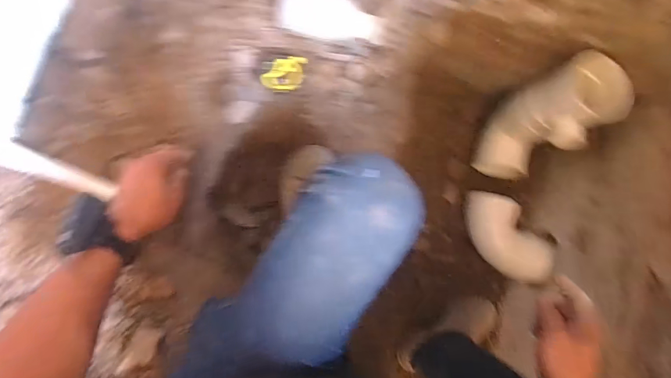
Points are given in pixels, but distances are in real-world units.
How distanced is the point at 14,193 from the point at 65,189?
62mm

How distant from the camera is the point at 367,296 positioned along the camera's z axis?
1.422ft

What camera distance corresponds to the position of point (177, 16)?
0.653m

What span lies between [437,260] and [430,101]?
0.421 metres

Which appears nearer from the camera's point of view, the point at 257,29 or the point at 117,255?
the point at 117,255

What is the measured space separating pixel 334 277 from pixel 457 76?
63.1cm

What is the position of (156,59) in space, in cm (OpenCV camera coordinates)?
(-30.8, -22.4, 65.1)

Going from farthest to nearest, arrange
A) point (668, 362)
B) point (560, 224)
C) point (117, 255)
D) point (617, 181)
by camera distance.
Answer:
point (560, 224)
point (617, 181)
point (668, 362)
point (117, 255)

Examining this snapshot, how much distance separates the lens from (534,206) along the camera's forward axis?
3.220 ft

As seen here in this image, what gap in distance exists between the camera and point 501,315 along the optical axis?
970 mm

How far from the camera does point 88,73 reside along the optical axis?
0.597 meters

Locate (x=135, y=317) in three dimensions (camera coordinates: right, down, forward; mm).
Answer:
(-325, 209, 614)

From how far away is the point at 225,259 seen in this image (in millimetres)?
771

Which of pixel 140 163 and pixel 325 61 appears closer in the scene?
pixel 140 163

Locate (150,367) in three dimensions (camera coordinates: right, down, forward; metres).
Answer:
(-0.298, 0.288, 0.609)

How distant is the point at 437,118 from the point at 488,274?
0.424m

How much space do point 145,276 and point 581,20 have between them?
862mm

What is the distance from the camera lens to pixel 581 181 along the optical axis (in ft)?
2.845

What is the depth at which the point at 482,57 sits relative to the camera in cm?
79.3

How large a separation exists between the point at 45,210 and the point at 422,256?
0.827 metres

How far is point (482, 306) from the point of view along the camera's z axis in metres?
0.987

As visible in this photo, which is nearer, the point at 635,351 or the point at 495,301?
the point at 635,351

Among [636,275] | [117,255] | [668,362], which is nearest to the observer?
[117,255]
